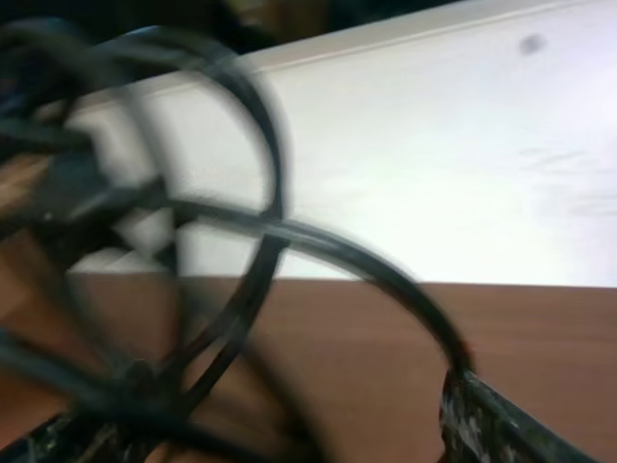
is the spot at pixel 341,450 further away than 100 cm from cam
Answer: No.
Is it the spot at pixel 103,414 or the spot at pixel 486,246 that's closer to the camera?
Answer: The spot at pixel 103,414.
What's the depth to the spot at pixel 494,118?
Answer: Around 54.8 cm.
